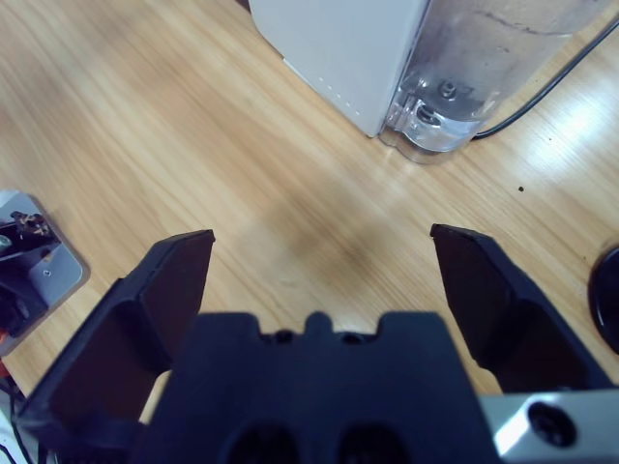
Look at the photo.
Input: What's the depth to the surface at [372, 101]? Use inches.
Output: Roughly 9.1 inches
Input: Answer this for the image: the surface at [311, 55] closer to the camera than the surface at [574, 25]? Answer yes or no.
Output: No
Input: please estimate depth for the surface at [43, 262]
Use inches.
Output: Roughly 9.6 inches
Input: I need to know: is the surface at [473, 89] nearer the camera than the surface at [282, 101] is? Answer yes or no.
Output: Yes
Input: What's the distance to the surface at [392, 135] from the camera position? Use inches.
Output: Roughly 10.4 inches
Input: How far is the surface at [372, 101] from the surface at [311, 55]? Use inches.
Output: Roughly 2.8 inches
